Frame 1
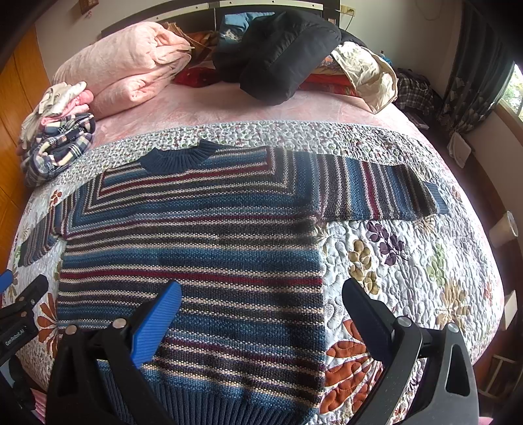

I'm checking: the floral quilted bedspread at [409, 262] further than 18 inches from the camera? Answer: no
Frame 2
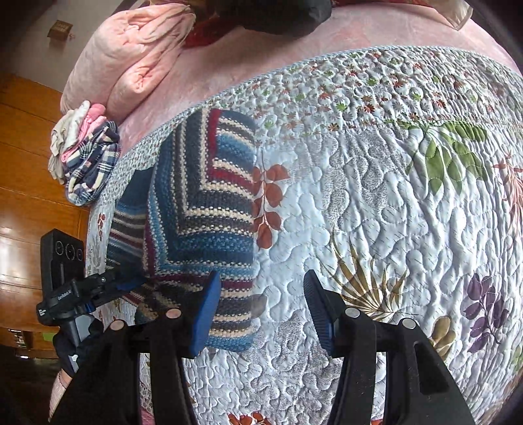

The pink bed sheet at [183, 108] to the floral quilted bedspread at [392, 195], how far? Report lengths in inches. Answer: roughly 17.2 inches
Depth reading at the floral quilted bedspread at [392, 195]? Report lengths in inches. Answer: roughly 6.0 inches
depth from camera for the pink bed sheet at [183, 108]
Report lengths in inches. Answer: roughly 14.8 inches
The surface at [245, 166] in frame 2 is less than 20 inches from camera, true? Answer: yes
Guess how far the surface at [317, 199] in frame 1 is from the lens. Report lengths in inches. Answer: roughly 12.4 inches
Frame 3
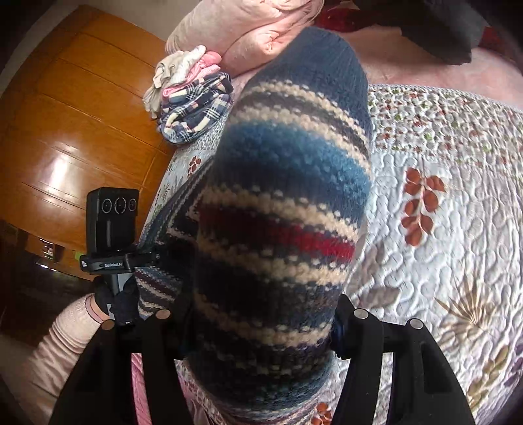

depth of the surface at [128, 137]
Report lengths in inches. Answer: roughly 54.8 inches
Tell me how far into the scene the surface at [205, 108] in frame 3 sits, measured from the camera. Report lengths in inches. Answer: roughly 22.7 inches
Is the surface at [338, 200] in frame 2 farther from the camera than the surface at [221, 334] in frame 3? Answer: yes
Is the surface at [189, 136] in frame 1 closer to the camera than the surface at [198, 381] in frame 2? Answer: no
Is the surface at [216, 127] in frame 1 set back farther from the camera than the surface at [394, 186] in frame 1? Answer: yes
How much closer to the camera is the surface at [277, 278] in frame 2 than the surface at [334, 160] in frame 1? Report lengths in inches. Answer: 7.4 inches
